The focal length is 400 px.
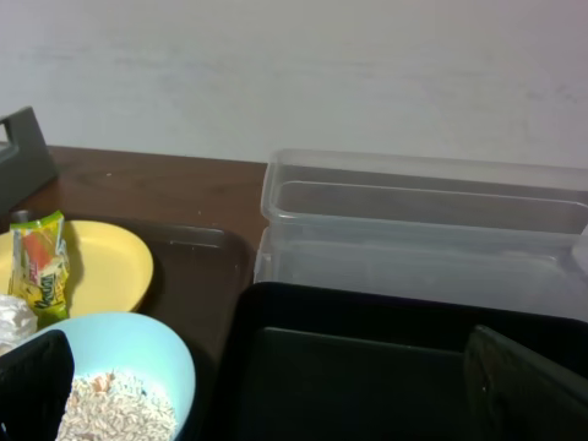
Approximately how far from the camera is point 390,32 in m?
0.52

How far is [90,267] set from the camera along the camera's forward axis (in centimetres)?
35.9

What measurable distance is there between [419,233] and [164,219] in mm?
285

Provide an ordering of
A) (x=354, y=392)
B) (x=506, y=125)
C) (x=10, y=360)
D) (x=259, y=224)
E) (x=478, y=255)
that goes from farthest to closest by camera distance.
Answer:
(x=506, y=125) → (x=259, y=224) → (x=478, y=255) → (x=354, y=392) → (x=10, y=360)

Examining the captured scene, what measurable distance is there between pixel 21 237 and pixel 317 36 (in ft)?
1.40

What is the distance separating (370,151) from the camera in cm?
60.4

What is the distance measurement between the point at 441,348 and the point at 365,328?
60 mm

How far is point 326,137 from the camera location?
1.956ft

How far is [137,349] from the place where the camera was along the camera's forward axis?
0.864 ft

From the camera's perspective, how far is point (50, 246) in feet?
1.15

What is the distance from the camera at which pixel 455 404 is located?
27.9cm

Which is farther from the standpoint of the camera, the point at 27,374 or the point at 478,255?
the point at 478,255

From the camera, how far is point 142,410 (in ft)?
0.80

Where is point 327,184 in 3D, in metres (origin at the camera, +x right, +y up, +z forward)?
(0.033, 0.036, 0.401)

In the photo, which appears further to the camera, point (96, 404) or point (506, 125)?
point (506, 125)

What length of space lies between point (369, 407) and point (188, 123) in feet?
1.55

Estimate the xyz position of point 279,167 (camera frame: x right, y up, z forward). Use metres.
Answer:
(-0.014, 0.050, 0.372)

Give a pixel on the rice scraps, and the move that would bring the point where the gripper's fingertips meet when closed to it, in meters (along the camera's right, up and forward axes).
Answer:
[110,404], offset (-0.109, -0.084, 0.149)
